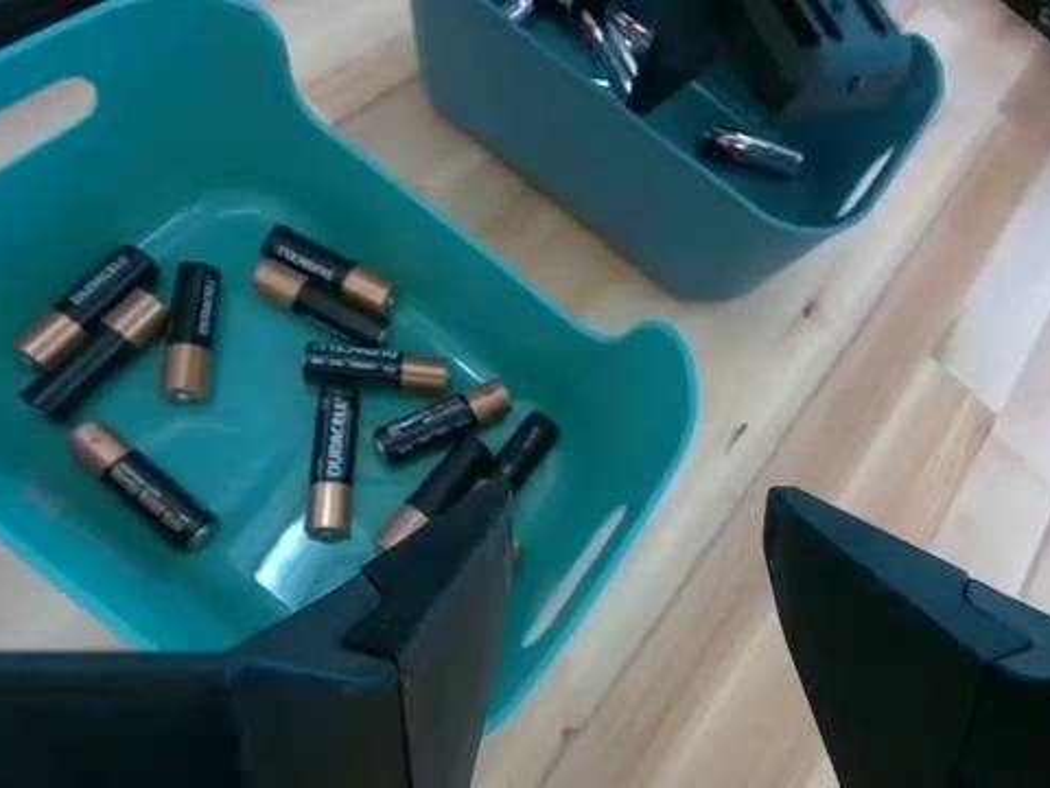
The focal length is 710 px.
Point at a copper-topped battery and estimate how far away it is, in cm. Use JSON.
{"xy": [366, 292], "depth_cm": 25.6}
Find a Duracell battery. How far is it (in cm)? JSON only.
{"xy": [127, 272], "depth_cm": 23.5}
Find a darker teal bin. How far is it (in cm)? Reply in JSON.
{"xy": [707, 226], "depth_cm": 25.1}
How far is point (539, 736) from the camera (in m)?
0.23
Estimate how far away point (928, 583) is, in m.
0.07
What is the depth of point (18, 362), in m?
0.22
